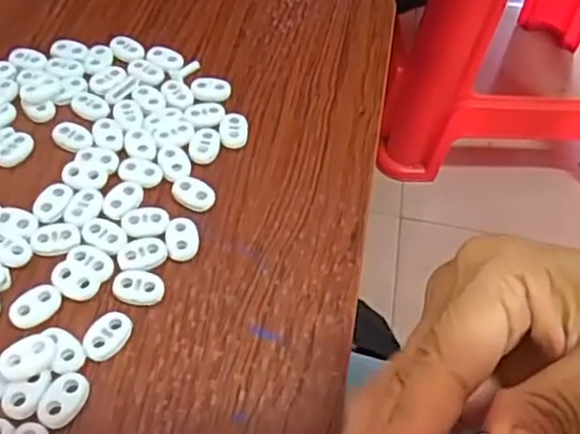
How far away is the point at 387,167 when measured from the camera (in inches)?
40.95

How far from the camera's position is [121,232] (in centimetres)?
31.8

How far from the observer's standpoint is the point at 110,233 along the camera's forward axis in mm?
317

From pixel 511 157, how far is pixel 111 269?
929 mm

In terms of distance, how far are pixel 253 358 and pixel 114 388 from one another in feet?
0.19

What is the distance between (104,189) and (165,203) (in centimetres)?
3.2

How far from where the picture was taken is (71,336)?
283mm

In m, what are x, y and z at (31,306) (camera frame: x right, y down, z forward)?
(-0.112, 0.039, 0.291)

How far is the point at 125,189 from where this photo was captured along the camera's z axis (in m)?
0.33

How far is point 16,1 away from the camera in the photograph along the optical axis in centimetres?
42.1

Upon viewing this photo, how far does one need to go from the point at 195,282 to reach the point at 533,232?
0.80 metres

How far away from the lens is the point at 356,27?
1.419ft

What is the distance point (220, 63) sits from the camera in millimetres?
407

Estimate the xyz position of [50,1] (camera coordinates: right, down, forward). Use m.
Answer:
(-0.154, -0.139, 0.426)

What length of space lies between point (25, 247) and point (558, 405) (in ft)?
0.75

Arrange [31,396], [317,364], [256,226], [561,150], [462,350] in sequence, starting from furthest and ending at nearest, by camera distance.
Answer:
1. [561,150]
2. [256,226]
3. [317,364]
4. [31,396]
5. [462,350]

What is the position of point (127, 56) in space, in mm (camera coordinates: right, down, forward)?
(-96, -94, 393)

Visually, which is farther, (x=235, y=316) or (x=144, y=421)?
(x=235, y=316)

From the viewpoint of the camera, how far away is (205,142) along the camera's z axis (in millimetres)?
356

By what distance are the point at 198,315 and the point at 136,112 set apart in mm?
125

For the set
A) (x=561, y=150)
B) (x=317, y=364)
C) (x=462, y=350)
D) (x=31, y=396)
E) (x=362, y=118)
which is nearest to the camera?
(x=462, y=350)

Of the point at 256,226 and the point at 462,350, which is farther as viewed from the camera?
the point at 256,226
